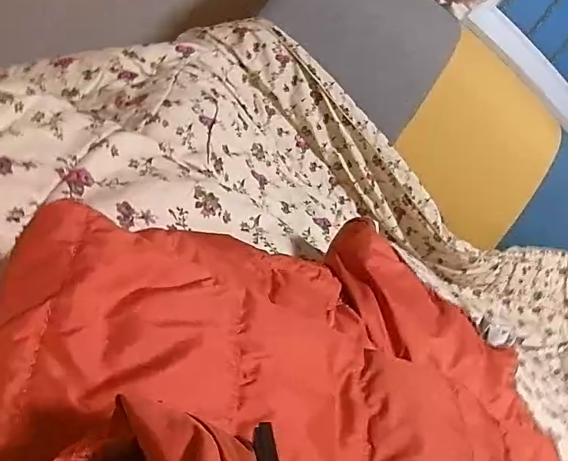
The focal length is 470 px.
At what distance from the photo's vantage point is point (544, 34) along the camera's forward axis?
135.4 cm

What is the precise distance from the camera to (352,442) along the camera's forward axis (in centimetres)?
18.7

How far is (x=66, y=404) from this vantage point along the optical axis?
0.126m

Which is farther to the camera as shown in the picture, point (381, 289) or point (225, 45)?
point (225, 45)

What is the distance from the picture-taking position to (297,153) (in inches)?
37.43

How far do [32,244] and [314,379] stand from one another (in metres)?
0.128

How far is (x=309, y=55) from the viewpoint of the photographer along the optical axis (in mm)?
921

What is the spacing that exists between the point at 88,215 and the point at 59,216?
0.036ft

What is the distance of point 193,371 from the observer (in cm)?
15.8

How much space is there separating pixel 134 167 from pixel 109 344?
0.226 meters

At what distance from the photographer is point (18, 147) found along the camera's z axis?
28.0 centimetres

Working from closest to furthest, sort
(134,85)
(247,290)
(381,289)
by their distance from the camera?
(247,290) < (381,289) < (134,85)

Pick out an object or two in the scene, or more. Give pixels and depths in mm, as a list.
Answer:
- orange quilted jacket [227, 330]: 182 mm

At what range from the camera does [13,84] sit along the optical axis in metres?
0.332

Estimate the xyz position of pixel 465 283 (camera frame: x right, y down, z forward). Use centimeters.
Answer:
(43.2, 11.1, 107.0)

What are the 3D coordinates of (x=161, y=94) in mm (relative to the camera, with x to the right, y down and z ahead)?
(-142, -170, 549)

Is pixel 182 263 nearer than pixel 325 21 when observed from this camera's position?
Yes

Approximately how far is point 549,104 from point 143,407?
5.148 feet
